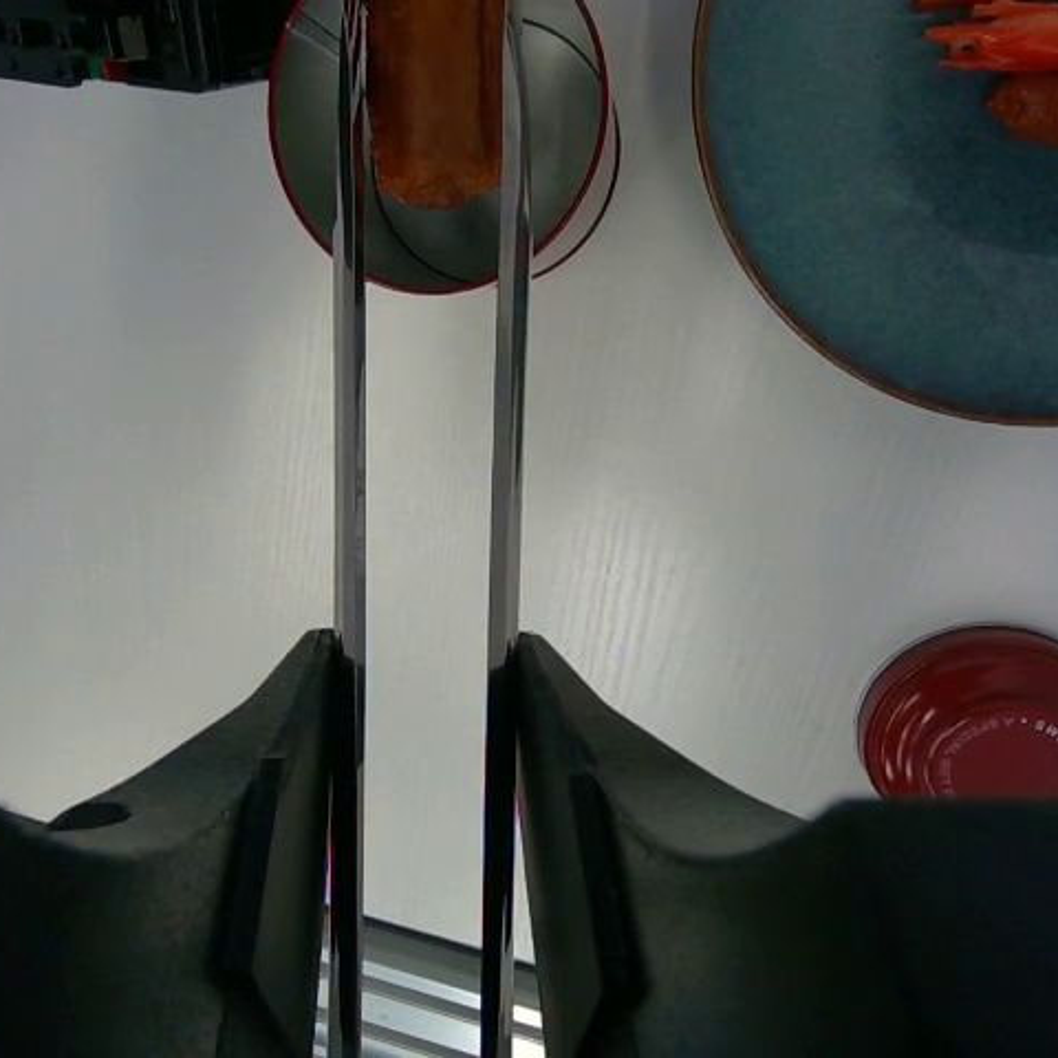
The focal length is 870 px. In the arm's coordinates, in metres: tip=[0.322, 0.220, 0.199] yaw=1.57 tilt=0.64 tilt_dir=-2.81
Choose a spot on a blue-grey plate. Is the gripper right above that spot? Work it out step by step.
Blue-grey plate: pixel (935, 247)
Spot straight below the gripper: (553, 458)
Error right in the image ≈ 0.119 m
Error up in the image ≈ 0.072 m
Image right, in the arm's axes = (cos(yaw), sin(yaw)) = (cos(1.57), sin(1.57)) = (0.001, 1.000)
Image up, in the arm's axes = (-sin(yaw), cos(yaw)) = (-1.000, 0.001)
Move = error right × image right + error up × image up = 0.119 × (0.001, 1.000) + 0.072 × (-1.000, 0.001) = (-0.072, 0.119) m
Target = tip + move = (0.322, 0.220) + (-0.072, 0.119) = (0.250, 0.339) m
Length of the move = √((-0.072)² + 0.119²) = 0.139 m
Lined up (within 0.02 m)? 0.139 ≥ 0.02, so no
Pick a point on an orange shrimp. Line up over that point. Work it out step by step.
Orange shrimp: pixel (1008, 42)
Spot straight below the gripper: (553, 458)
Error right in the image ≈ 0.128 m
Error up in the image ≈ 0.126 m
Image right, in the arm's axes = (cos(yaw), sin(yaw)) = (cos(1.57), sin(1.57)) = (0.001, 1.000)
Image up, in the arm's axes = (-sin(yaw), cos(yaw)) = (-1.000, 0.001)
Move = error right × image right + error up × image up = 0.128 × (0.001, 1.000) + 0.126 × (-1.000, 0.001) = (-0.126, 0.128) m
Target = tip + move = (0.322, 0.220) + (-0.126, 0.128) = (0.196, 0.348) m
Length of the move = √((-0.126)² + 0.128²) = 0.180 m
Lined up before moving (within 0.02 m)? 0.180 ≥ 0.02, so no
